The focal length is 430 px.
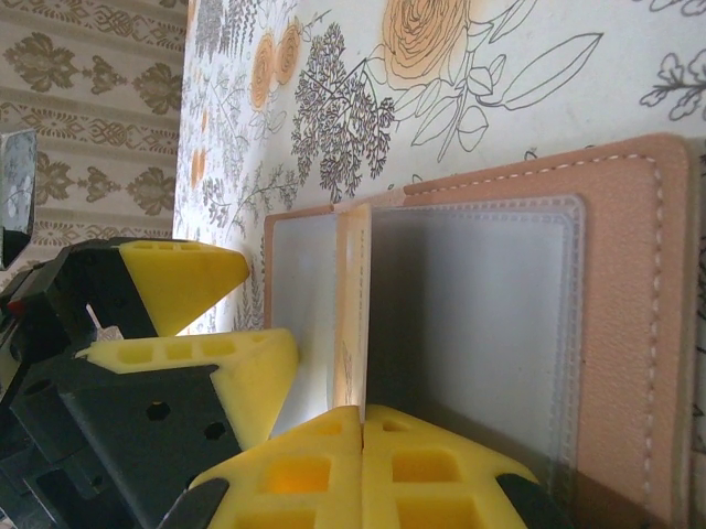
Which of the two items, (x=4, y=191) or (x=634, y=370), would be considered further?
(x=4, y=191)

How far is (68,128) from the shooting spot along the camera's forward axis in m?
0.550

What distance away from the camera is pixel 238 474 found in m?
0.064

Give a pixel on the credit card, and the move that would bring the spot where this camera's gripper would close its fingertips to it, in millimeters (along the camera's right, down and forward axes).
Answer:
(351, 298), offset (-2, -27, 20)

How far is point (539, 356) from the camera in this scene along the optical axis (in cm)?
7.4

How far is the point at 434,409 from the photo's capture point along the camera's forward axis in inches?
3.87

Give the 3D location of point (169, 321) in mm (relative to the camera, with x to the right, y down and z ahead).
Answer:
(-100, 31, 230)

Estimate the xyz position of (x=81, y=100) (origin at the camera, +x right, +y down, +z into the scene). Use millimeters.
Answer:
(-356, -211, 551)

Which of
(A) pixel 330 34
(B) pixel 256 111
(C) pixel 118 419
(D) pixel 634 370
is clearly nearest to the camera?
(D) pixel 634 370

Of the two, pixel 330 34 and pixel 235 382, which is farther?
pixel 330 34

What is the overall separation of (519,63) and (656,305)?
0.052 meters

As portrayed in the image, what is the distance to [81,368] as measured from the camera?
0.114m

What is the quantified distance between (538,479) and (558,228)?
0.043 meters

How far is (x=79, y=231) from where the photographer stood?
1.888 feet

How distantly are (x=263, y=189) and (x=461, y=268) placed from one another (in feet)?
0.508

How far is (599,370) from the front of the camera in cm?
6.5

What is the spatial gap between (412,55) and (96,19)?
609 mm

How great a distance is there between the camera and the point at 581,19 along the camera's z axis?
7.2 centimetres
